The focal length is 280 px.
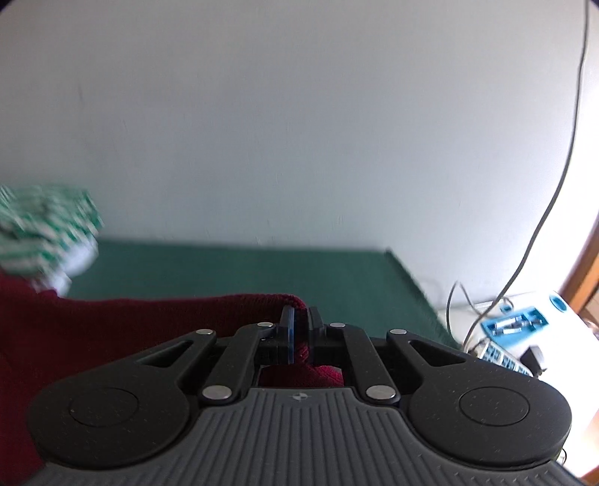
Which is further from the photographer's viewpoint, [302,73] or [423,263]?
[423,263]

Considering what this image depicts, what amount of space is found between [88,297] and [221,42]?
339 millimetres

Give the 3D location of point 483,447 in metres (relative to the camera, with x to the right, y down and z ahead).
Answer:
(0.035, 0.038, 0.035)

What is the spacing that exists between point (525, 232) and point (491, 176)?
0.253 metres

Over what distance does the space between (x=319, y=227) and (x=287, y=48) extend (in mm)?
261

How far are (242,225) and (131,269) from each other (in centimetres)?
16.8

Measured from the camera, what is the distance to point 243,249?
0.398 meters

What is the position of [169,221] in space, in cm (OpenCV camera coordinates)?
(-18.4, -3.6, 37.2)

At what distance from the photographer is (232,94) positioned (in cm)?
30.6

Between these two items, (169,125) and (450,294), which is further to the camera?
(450,294)

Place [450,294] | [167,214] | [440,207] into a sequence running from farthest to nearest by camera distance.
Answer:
[450,294] → [440,207] → [167,214]

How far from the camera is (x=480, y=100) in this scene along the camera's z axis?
360mm

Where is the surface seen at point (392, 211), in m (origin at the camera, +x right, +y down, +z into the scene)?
(0.152, -0.057, 0.440)

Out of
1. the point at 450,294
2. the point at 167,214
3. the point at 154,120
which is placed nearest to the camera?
the point at 154,120

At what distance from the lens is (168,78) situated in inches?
10.84

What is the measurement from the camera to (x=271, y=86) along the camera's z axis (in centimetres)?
31.0

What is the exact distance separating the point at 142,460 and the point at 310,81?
0.377 meters

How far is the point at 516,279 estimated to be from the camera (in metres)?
0.619

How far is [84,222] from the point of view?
0.956ft

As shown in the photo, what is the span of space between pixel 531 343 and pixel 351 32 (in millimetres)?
715

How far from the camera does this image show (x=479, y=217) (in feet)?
1.600

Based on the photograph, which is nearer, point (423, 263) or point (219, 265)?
point (219, 265)

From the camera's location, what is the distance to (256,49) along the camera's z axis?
0.280 metres
